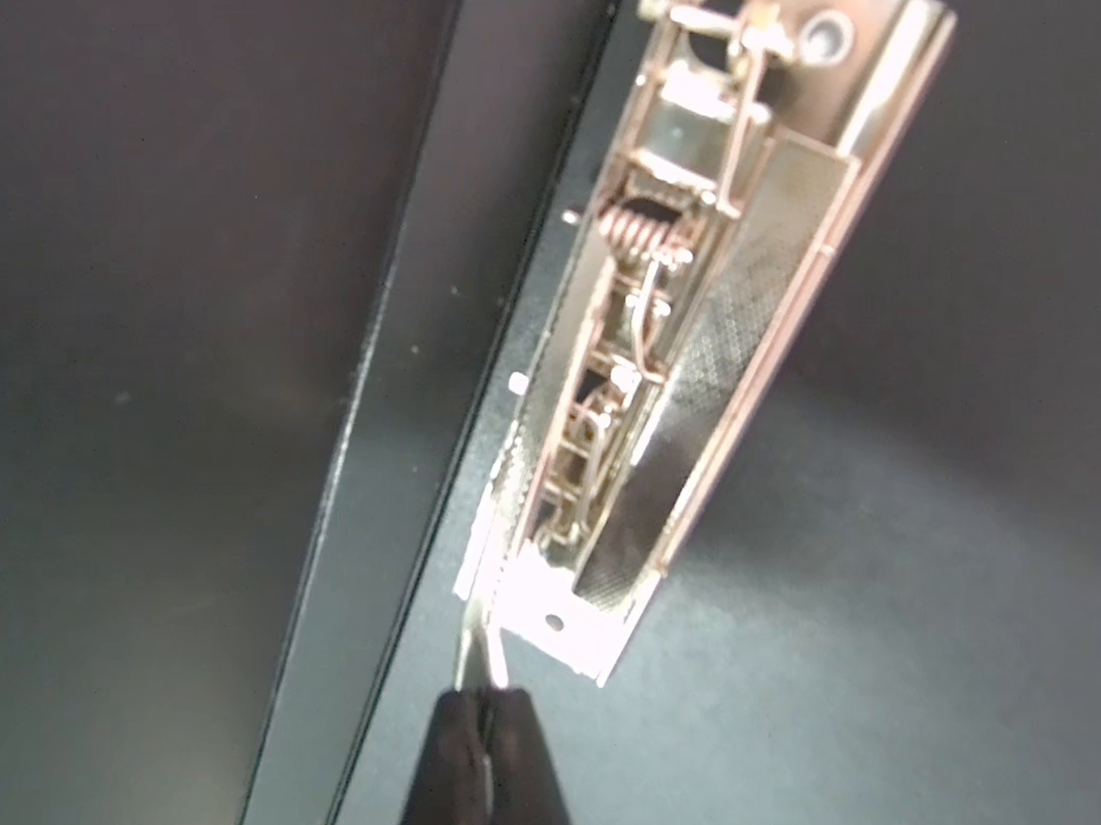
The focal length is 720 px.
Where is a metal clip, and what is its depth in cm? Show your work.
Location: (793, 52)
Edges: (577, 240), (785, 351)
Size in the image = sqrt((785 - 577)**2 + (351 - 240)**2) = 236 px
Actual size ~ 2.8 cm
Depth = focal length * actual size / size in the image = 720 * 2.8 / 236 = 8.5 cm
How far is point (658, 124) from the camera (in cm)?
8.4
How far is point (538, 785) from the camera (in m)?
0.075
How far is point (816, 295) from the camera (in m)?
0.088
